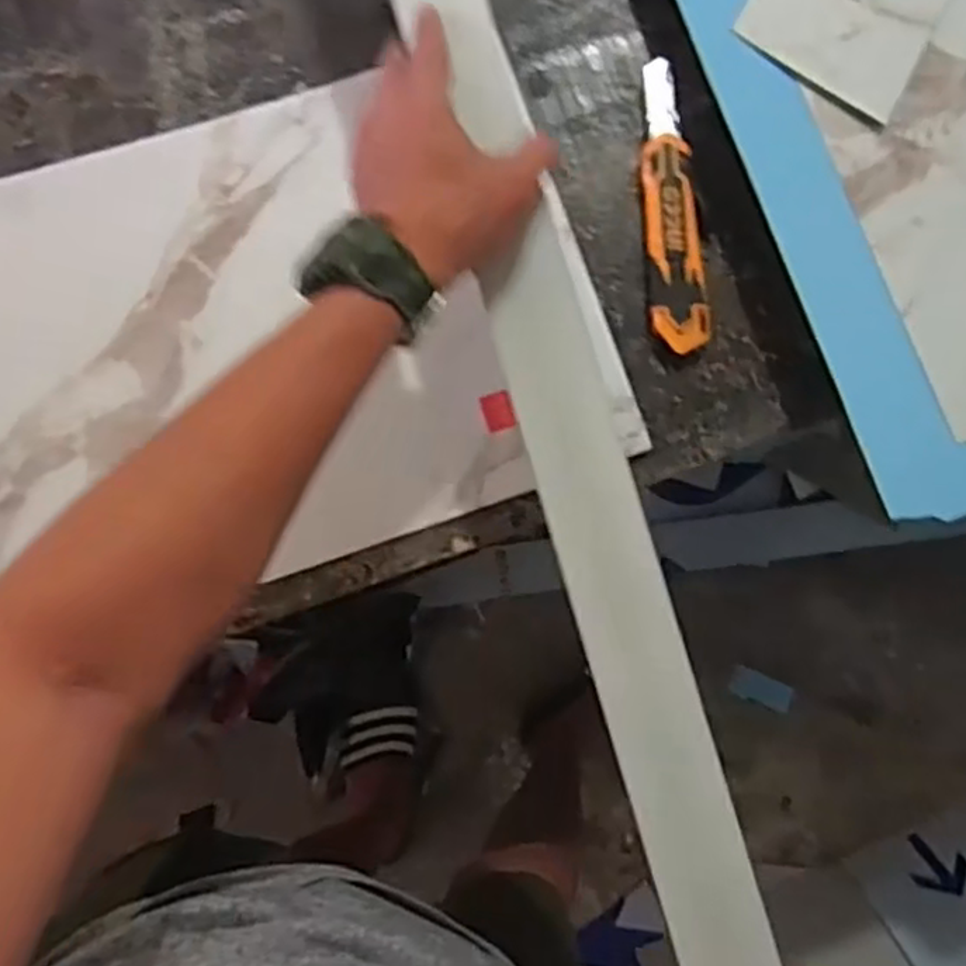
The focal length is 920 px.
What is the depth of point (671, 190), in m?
0.60
